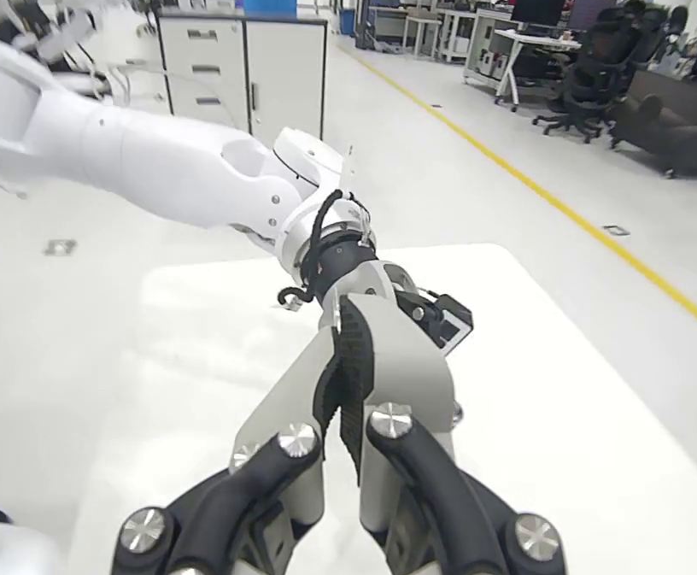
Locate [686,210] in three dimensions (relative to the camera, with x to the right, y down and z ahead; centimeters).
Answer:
(241.0, -54.9, 294.5)

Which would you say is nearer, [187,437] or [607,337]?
[187,437]

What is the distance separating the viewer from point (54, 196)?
2550mm

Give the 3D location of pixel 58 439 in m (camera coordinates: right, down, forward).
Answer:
(-0.900, 0.470, 1.153)

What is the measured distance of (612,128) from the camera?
3985mm

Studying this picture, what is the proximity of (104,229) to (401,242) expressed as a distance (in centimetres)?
168.7

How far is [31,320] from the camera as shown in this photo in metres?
1.578

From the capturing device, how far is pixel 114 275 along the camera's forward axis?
187.6 centimetres

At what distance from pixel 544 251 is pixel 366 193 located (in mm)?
1164

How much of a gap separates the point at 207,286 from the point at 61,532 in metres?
0.908

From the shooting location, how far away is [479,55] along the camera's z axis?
5.361m

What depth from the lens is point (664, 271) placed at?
87.20 inches

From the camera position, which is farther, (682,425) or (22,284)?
(22,284)

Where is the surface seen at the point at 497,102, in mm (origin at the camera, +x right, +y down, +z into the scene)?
(1820, -2212, 5105)

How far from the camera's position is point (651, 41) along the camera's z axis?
3.787 m

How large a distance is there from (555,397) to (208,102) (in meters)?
2.519

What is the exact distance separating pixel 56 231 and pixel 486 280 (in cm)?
241.3

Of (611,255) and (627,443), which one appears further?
(611,255)

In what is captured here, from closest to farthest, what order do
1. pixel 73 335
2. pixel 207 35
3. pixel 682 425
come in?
pixel 682 425, pixel 73 335, pixel 207 35

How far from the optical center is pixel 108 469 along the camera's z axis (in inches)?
14.26

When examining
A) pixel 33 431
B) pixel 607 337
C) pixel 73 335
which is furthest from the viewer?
pixel 607 337

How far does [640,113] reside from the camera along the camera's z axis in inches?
145.51

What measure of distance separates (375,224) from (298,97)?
2.870ft
